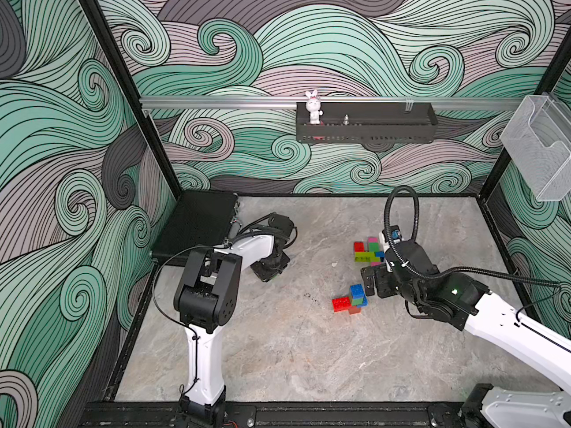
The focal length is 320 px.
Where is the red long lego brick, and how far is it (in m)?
(341, 303), 0.886 m
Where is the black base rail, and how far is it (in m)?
(406, 421), 0.764 m
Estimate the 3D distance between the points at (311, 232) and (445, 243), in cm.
46.1
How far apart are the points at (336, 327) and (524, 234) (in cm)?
69.0
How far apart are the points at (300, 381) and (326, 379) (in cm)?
6.4
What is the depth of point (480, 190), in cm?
125.5
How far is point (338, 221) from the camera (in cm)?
116.3
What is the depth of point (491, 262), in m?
1.046
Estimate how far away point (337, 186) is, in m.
1.253
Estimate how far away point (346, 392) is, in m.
0.797
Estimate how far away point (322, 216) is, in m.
1.173
